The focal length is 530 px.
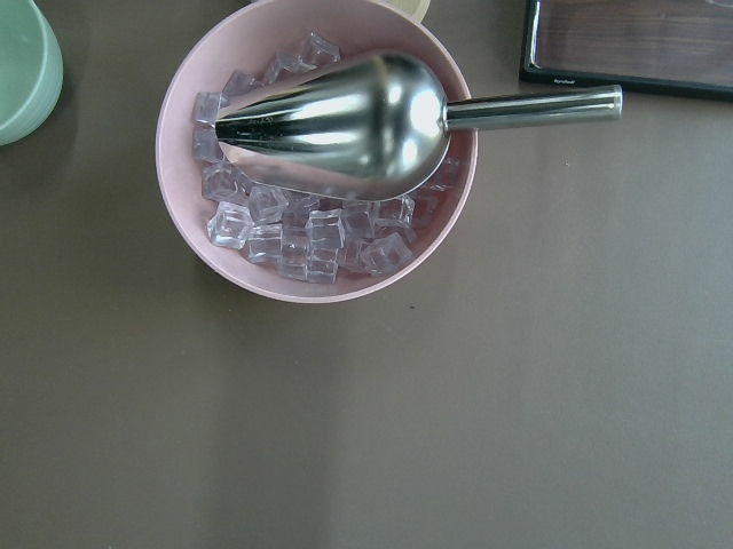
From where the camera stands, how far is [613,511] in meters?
0.383

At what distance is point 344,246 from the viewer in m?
0.357

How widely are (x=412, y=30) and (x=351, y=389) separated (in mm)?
254

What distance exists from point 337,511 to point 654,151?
0.364 metres

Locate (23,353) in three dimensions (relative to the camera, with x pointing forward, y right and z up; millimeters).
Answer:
(418, -273, -64)

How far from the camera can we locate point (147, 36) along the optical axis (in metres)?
0.438

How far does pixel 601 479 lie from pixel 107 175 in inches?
17.62

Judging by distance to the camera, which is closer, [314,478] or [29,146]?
[314,478]

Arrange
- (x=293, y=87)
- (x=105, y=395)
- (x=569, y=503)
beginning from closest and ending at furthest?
1. (x=293, y=87)
2. (x=569, y=503)
3. (x=105, y=395)

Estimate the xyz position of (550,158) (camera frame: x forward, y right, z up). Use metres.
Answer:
(0.409, 0.141, 0.089)

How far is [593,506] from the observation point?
15.11 inches

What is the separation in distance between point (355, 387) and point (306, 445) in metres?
0.057

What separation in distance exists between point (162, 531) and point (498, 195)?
362 millimetres

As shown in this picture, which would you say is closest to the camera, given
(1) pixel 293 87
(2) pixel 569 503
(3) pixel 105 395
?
(1) pixel 293 87

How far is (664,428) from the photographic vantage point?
0.386 m

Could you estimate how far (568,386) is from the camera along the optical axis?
393 millimetres

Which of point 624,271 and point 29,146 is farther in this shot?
point 29,146

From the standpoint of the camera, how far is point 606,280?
1.307ft

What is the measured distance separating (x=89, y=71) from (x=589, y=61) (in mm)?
403

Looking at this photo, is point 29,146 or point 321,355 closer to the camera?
point 321,355

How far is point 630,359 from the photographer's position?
0.392 metres

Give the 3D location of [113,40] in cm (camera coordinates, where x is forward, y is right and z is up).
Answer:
(43.9, -21.1, 19.3)

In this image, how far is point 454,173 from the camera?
33.8 centimetres
